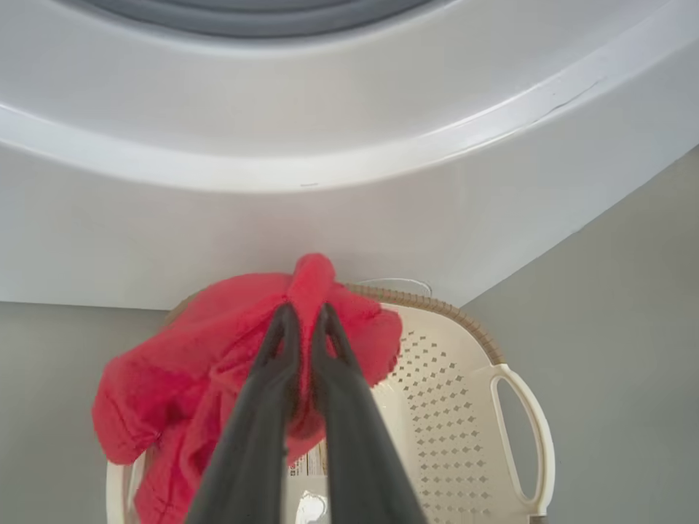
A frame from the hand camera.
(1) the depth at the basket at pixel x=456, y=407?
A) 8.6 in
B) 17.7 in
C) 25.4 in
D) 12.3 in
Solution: D
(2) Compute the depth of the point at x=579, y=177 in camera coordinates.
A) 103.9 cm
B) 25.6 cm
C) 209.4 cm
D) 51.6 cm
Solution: B
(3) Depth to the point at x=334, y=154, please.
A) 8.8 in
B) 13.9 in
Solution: A
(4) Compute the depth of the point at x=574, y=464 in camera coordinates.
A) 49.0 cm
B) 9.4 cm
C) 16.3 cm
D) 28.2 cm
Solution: A
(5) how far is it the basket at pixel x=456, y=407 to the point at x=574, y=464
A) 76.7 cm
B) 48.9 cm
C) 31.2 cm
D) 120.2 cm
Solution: C
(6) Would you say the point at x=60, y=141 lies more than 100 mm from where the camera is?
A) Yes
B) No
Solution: A
